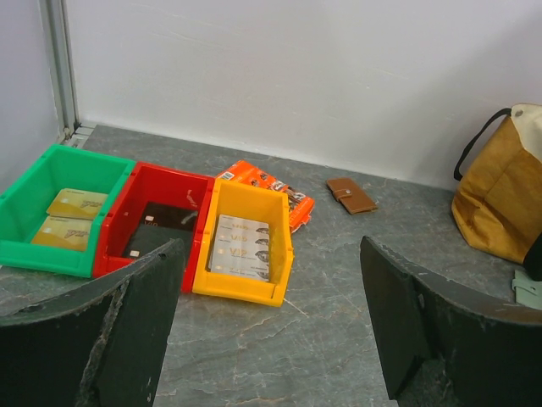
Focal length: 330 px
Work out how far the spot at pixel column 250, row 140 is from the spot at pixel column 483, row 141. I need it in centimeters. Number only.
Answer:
55.7
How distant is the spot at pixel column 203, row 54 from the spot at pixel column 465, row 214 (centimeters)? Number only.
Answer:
66.3
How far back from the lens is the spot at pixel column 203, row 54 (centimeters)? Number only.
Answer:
65.0
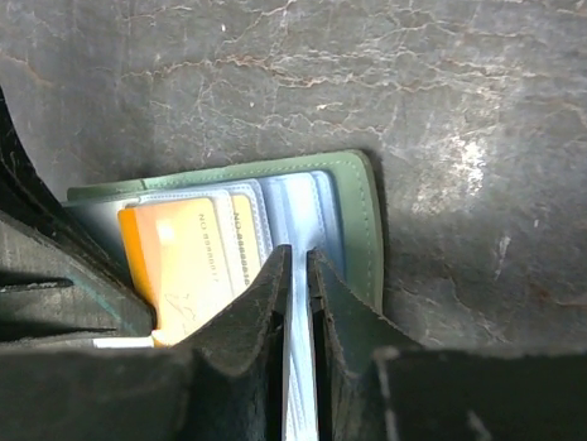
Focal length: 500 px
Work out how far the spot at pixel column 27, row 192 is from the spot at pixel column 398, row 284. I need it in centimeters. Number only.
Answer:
15.0
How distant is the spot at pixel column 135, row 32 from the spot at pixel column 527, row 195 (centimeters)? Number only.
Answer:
16.4
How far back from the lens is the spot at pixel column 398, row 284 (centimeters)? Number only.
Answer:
14.3
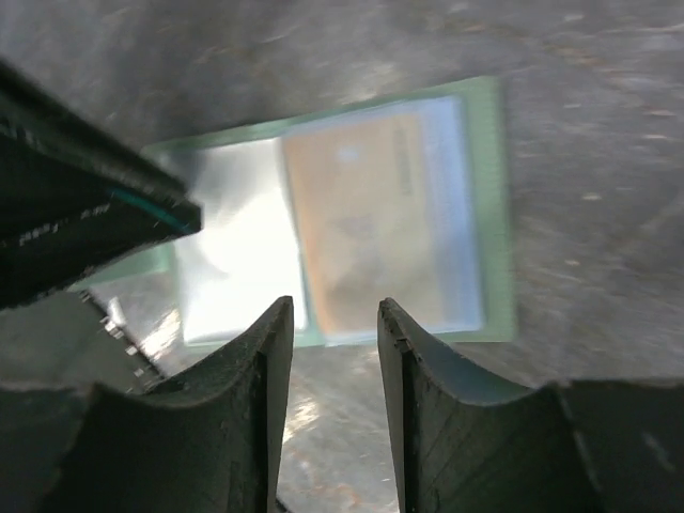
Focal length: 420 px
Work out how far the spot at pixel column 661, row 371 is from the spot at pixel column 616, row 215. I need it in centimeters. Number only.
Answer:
6.5
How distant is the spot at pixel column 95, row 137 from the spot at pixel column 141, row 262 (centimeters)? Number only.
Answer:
8.3
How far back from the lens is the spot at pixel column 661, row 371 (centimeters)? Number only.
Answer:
16.2
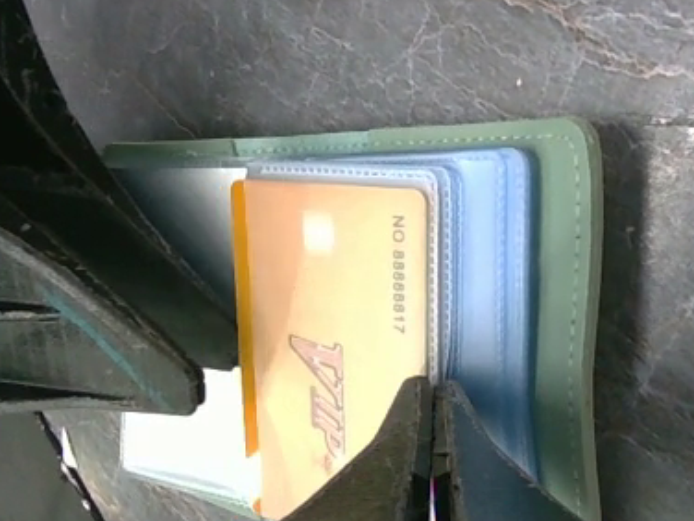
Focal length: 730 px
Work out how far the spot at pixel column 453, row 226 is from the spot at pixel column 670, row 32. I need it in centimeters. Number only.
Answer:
5.1
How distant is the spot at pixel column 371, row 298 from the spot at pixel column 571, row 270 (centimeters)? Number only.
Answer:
4.5
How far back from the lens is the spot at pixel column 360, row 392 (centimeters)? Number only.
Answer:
15.9
